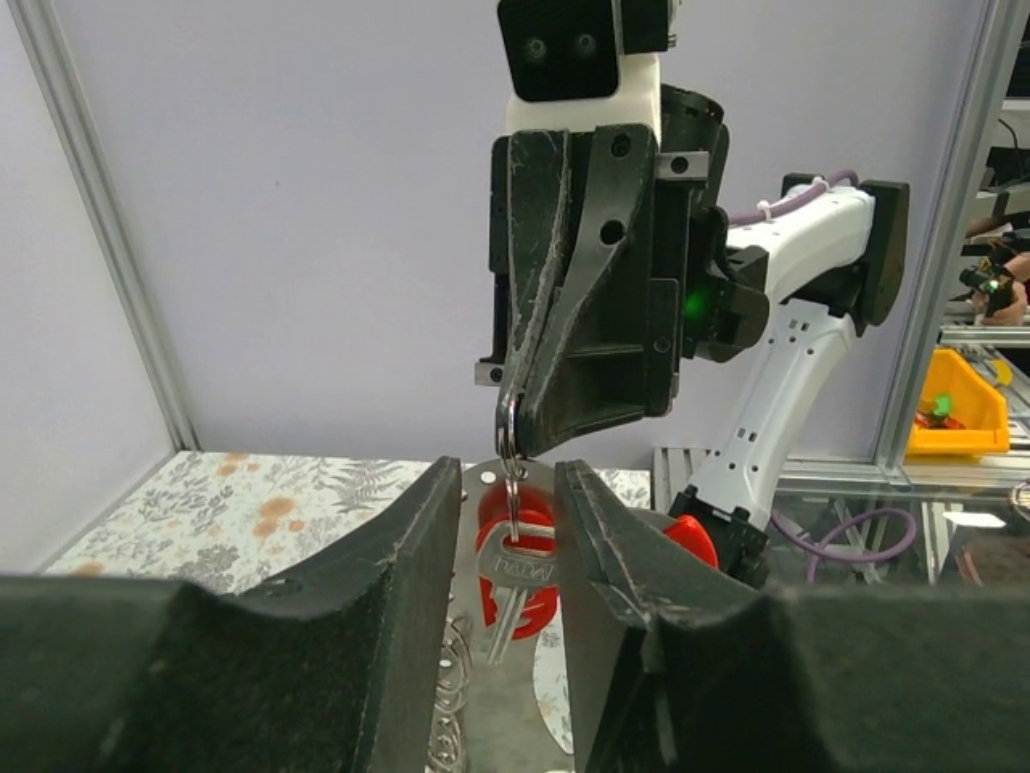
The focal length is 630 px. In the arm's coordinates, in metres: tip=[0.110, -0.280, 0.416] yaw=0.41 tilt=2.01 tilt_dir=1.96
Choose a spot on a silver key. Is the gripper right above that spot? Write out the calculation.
Silver key: at (520, 570)
Going straight down, the gripper lands at: (506, 509)
Error right in the picture ≈ 0.003 m
Error up in the picture ≈ -0.006 m
Picture right, in the arm's axes = (cos(yaw), sin(yaw)) = (cos(0.41), sin(0.41)) = (0.917, 0.399)
Picture up, in the arm's axes = (-sin(yaw), cos(yaw)) = (-0.399, 0.917)
Move = error right × picture right + error up × picture up = 0.003 × (0.917, 0.399) + (-0.006) × (-0.399, 0.917) = (0.005, -0.004) m
New position = tip + move = (0.110, -0.280) + (0.005, -0.004) = (0.115, -0.284) m
Distance to move = √(0.005² + (-0.004)²) = 0.006 m
Lined up (within 0.02 m)? 0.006 < 0.02, so yes
